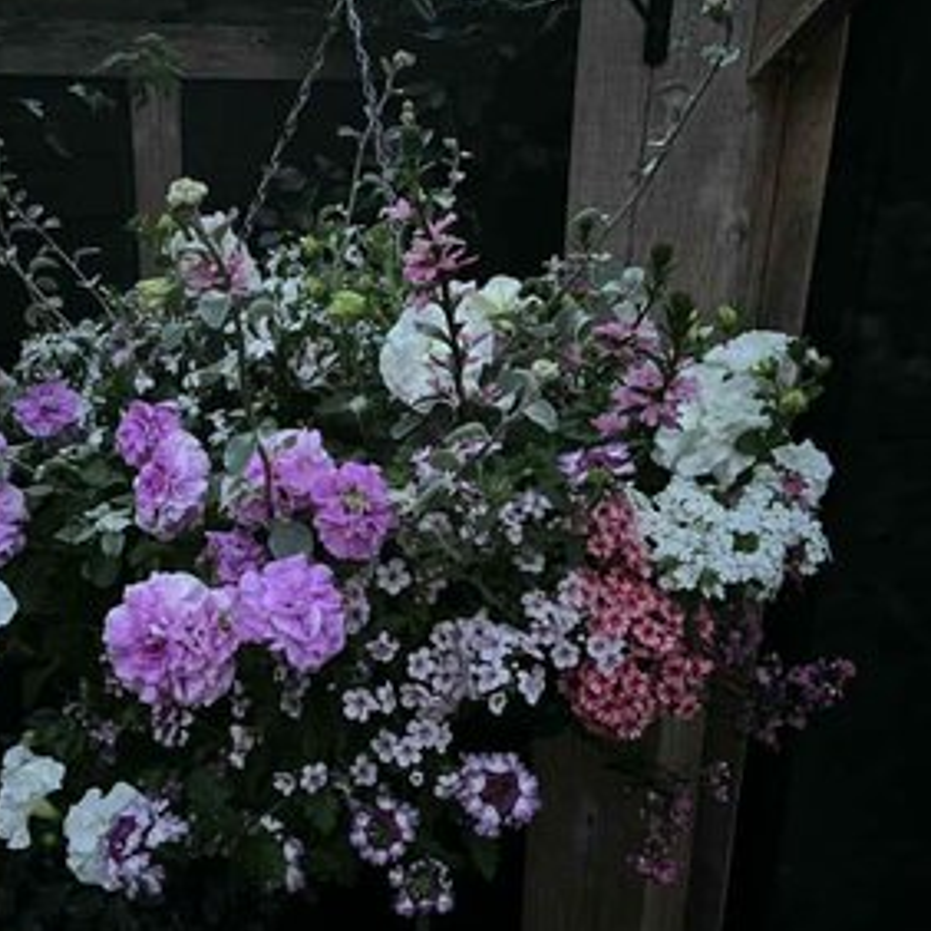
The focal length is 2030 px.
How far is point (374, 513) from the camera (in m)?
1.14
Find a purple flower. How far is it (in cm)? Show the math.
Pixel: (173, 642)
Edges: (133, 586), (212, 701)
Size in the image = √((212 - 133)² + (701 - 586)²) = 140 px
True size ≈ 7.7 cm
Distance from the camera = focal length · true size / size in the image = 2030 · 7.7 / 140 = 111.7 cm
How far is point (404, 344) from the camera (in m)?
1.19
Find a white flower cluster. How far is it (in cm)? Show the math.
Pixel: (731, 536)
Edges: (642, 529), (827, 543)
Size in the image = √((827 - 642)² + (543 - 529)²) = 186 px
True size ≈ 10.9 cm
Distance from the camera = focal length · true size / size in the image = 2030 · 10.9 / 186 = 119.0 cm
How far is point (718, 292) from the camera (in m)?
1.38
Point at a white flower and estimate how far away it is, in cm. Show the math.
Pixel: (711, 427)
Edges: (685, 477), (744, 374)
Size in the image = √((744 - 685)² + (477 - 374)²) = 119 px
True size ≈ 7.0 cm
Distance from the camera = focal length · true size / size in the image = 2030 · 7.0 / 119 = 119.4 cm
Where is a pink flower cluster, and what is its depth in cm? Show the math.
Pixel: (632, 635)
Edges: (609, 496), (645, 727)
Size in the image = √((645 - 609)² + (727 - 496)²) = 234 px
True size ≈ 13.7 cm
Distance from the camera = focal length · true size / size in the image = 2030 · 13.7 / 234 = 118.9 cm
